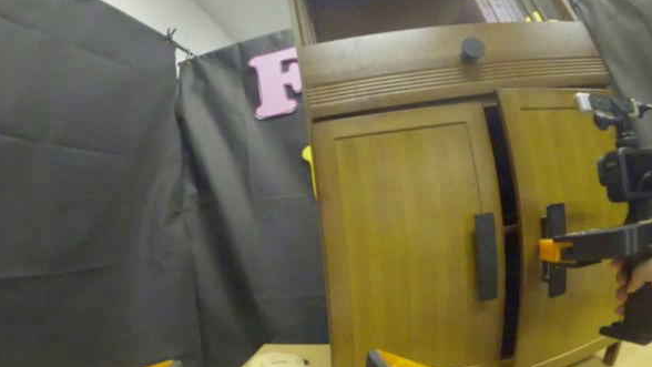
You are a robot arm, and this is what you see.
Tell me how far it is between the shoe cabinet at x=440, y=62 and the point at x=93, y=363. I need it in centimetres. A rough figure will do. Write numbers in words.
One hundred thirty-two centimetres.

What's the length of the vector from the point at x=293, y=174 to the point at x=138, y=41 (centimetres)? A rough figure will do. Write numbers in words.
One hundred seven centimetres.

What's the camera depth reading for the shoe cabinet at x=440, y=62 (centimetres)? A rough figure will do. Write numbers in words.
Sixty centimetres.

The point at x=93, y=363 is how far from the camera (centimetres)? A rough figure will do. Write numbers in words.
Eighty-one centimetres.

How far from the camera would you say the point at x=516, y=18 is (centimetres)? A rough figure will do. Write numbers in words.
Eighty-one centimetres.

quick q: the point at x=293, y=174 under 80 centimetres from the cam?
No.

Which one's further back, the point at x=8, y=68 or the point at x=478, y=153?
The point at x=8, y=68.

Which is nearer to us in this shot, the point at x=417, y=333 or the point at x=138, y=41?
The point at x=417, y=333.

